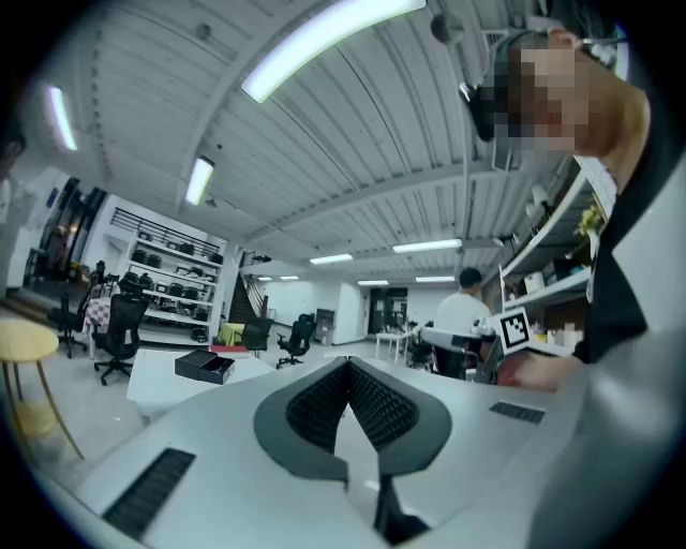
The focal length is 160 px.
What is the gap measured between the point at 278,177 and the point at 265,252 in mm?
2994

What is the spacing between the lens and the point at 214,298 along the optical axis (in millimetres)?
3151

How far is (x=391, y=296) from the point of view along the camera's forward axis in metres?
6.50

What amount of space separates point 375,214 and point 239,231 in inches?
135.48

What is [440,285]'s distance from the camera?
19.358 ft

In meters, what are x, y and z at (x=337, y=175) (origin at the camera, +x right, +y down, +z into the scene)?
(-0.116, -1.339, 1.927)

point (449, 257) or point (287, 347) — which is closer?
point (287, 347)

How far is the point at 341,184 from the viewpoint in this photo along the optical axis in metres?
2.10

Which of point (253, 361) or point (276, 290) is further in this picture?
point (276, 290)

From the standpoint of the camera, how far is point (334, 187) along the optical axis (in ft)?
7.04

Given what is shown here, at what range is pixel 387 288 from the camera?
6.65 metres

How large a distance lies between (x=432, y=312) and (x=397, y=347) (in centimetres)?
316.4

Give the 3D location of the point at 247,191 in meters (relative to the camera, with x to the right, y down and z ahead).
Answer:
(-1.638, -1.418, 2.260)

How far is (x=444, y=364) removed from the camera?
27.3 centimetres

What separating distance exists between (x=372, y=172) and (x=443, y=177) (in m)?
0.86

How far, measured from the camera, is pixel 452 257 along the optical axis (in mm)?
4062

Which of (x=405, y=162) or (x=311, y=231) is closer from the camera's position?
(x=405, y=162)

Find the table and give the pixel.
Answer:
(161, 388)
